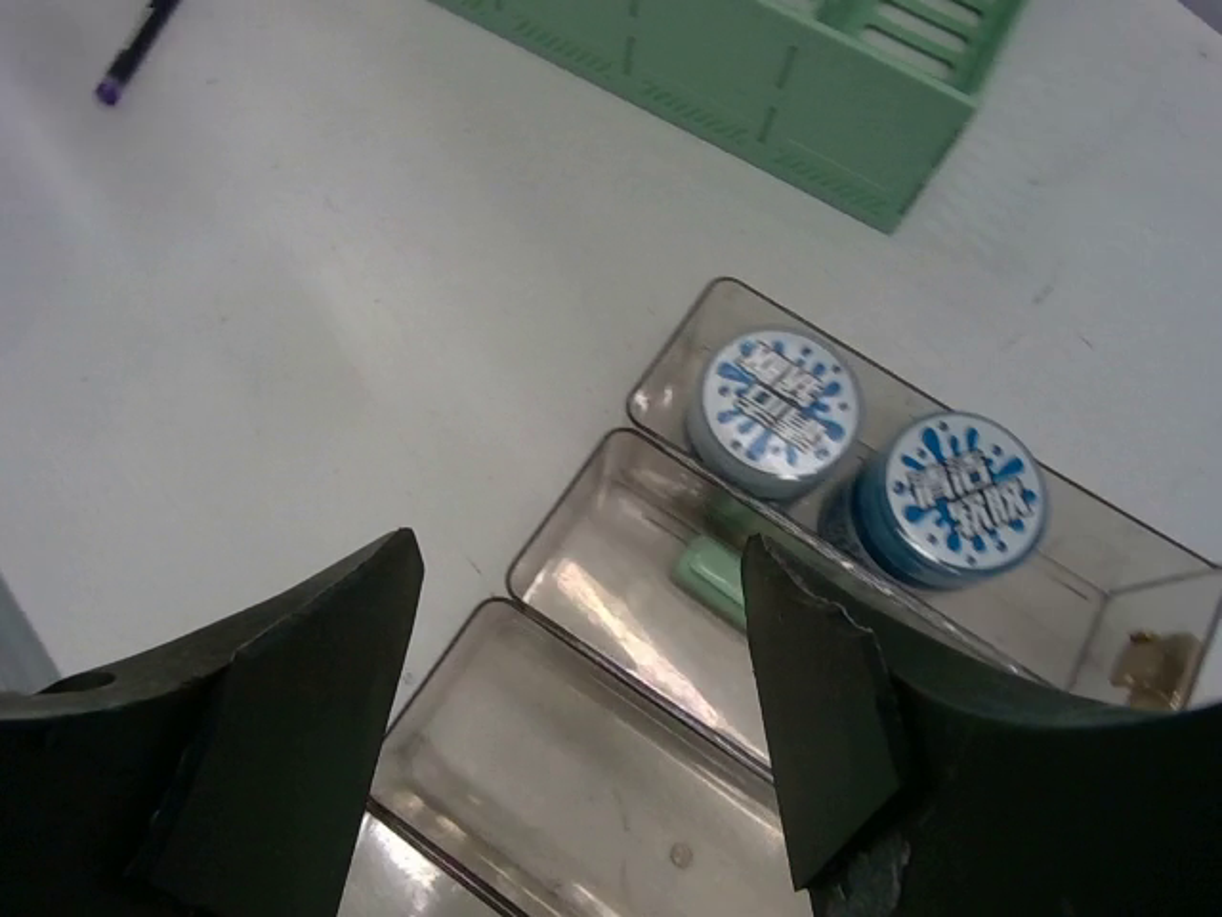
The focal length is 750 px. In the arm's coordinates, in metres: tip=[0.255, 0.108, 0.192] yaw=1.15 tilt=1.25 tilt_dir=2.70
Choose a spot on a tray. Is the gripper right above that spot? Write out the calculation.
Tray: at (554, 767)
Going straight down, the gripper lands at: (563, 655)
Gap right in the picture ≈ -0.002 m
Gap up in the picture ≈ -0.044 m
Picture right, in the arm's axes = (cos(yaw), sin(yaw)) = (cos(1.15), sin(1.15)) = (0.408, 0.913)
Picture up, in the arm's axes = (-sin(yaw), cos(yaw)) = (-0.913, 0.408)
Move = gap right · picture right + gap up · picture up = -0.002 · (0.408, 0.913) + (-0.044) · (-0.913, 0.408) = (0.039, -0.020) m
Goal = tip + move = (0.255, 0.108) + (0.039, -0.020) = (0.294, 0.088) m
Length of the move = √(0.039² + (-0.020)²) = 0.044 m
Lined up (within 0.02 m)? 0.044 ≥ 0.02, so no
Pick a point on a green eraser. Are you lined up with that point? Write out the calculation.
Green eraser: at (701, 574)
Going straight down, the gripper lands at: (563, 655)
Gap right in the picture ≈ 0.056 m
Gap up in the picture ≈ 0.032 m
Picture right, in the arm's axes = (cos(yaw), sin(yaw)) = (cos(1.15), sin(1.15)) = (0.408, 0.913)
Picture up, in the arm's axes = (-sin(yaw), cos(yaw)) = (-0.913, 0.408)
Move = gap right · picture right + gap up · picture up = 0.056 · (0.408, 0.913) + 0.032 · (-0.913, 0.408) = (-0.006, 0.064) m
Goal = tip + move = (0.255, 0.108) + (-0.006, 0.064) = (0.249, 0.172) m
Length of the move = √((-0.006)² + 0.064²) = 0.064 m
Lined up (within 0.02 m)? 0.064 ≥ 0.02, so no
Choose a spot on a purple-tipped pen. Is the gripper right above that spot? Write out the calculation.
Purple-tipped pen: at (136, 50)
Going straight down, the gripper lands at: (563, 655)
Gap right in the picture ≈ -0.235 m
Gap up in the picture ≈ 0.306 m
Picture right, in the arm's axes = (cos(yaw), sin(yaw)) = (cos(1.15), sin(1.15)) = (0.408, 0.913)
Picture up, in the arm's axes = (-sin(yaw), cos(yaw)) = (-0.913, 0.408)
Move = gap right · picture right + gap up · picture up = -0.235 · (0.408, 0.913) + 0.306 · (-0.913, 0.408) = (-0.375, -0.090) m
Goal = tip + move = (0.255, 0.108) + (-0.375, -0.090) = (-0.120, 0.018) m
Length of the move = √((-0.375)² + (-0.090)²) = 0.386 m
Lined up (within 0.02 m)? 0.386 ≥ 0.02, so no
